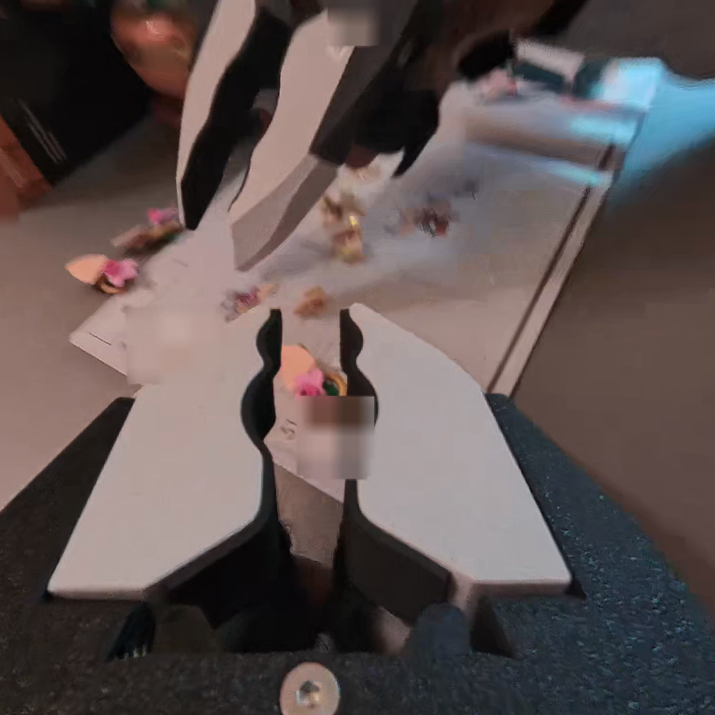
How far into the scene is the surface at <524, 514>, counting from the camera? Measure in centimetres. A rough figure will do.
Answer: approx. 8 cm
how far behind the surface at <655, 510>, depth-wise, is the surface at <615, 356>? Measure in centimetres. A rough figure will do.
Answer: approx. 3 cm
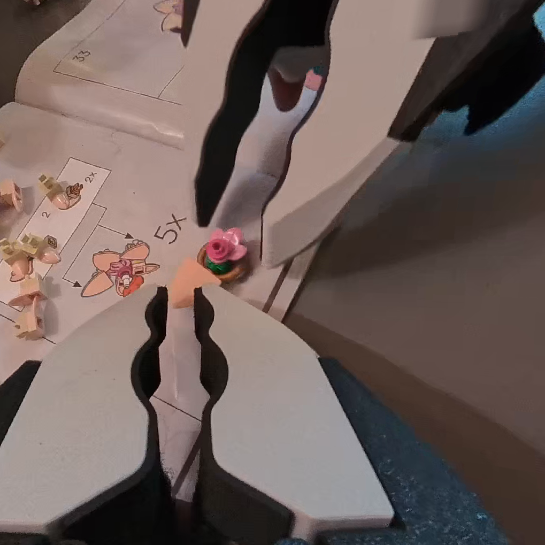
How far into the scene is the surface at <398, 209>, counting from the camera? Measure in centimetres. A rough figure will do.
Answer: approx. 18 cm
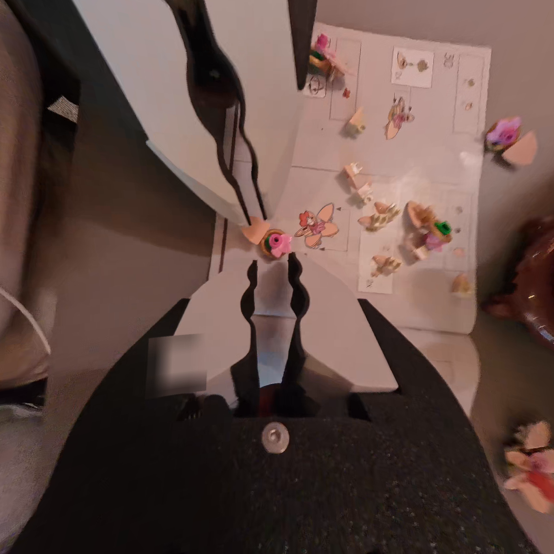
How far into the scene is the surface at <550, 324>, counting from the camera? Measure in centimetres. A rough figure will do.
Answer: approx. 13 cm
